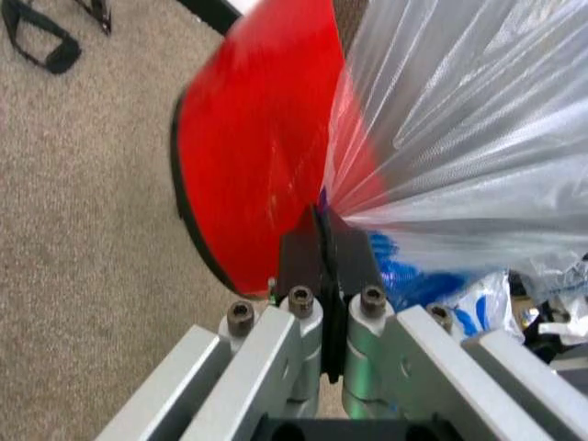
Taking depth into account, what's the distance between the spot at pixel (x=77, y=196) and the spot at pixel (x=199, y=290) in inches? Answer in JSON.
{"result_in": 6.2}
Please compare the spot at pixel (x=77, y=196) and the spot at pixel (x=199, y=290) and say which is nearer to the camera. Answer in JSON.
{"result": "spot at pixel (x=77, y=196)"}
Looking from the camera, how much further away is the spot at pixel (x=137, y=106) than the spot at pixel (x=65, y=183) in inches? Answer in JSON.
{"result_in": 3.5}
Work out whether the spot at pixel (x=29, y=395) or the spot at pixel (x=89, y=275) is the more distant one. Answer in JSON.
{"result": "spot at pixel (x=89, y=275)"}
